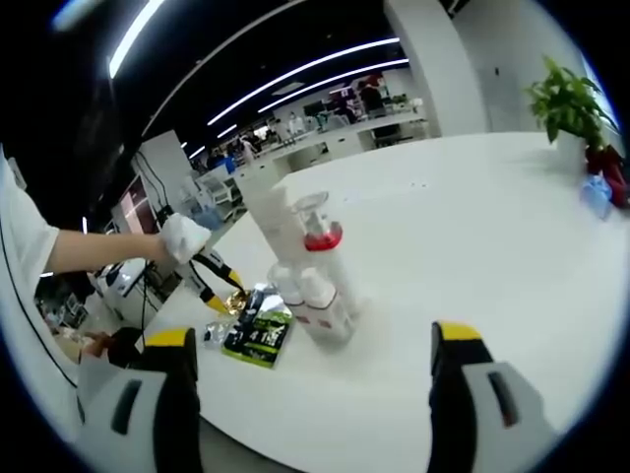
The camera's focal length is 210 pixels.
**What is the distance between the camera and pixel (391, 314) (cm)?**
23.9 cm

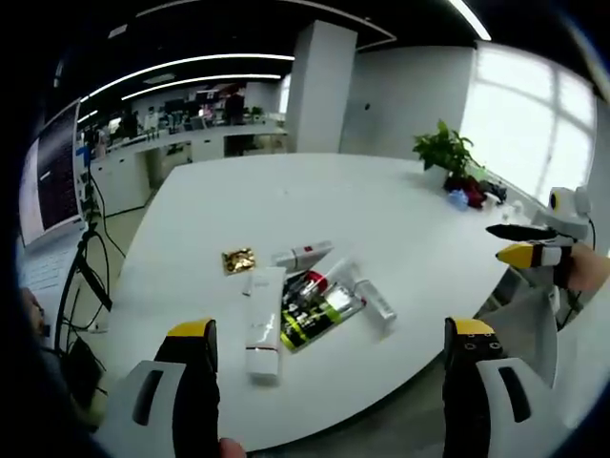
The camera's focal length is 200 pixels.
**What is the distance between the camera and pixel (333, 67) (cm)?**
205.3 cm

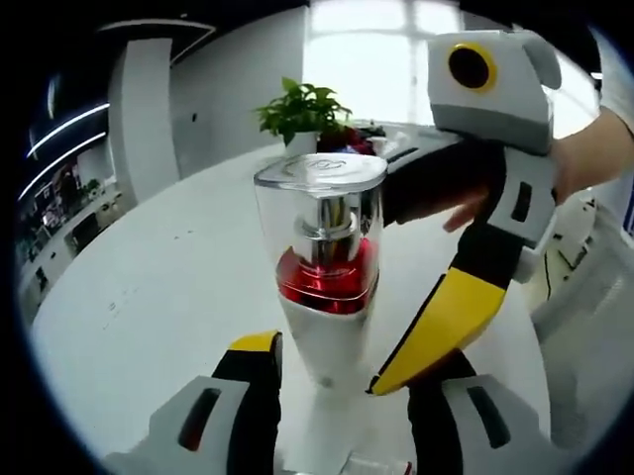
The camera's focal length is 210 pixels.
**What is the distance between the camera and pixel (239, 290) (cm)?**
23.8 cm

